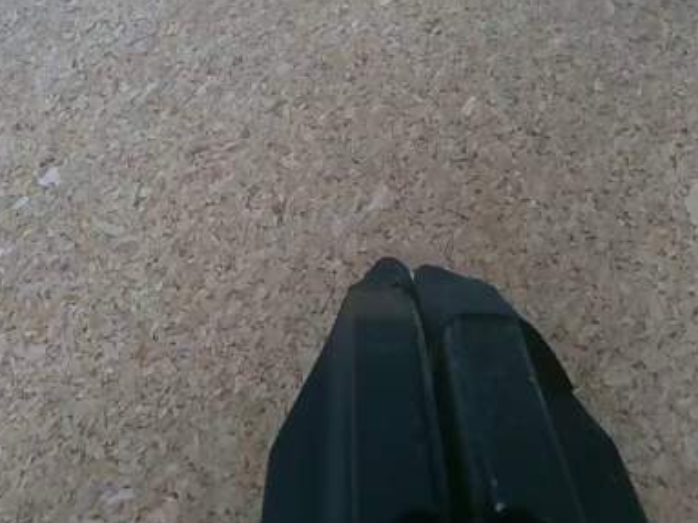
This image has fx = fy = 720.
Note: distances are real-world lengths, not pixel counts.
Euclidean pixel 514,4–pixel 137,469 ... 11.0cm
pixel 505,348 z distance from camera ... 7.6cm
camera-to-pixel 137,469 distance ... 9.8cm
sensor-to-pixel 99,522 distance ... 9.5cm
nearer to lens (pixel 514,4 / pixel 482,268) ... pixel 482,268
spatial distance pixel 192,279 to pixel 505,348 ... 5.7cm
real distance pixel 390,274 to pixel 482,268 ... 1.6cm
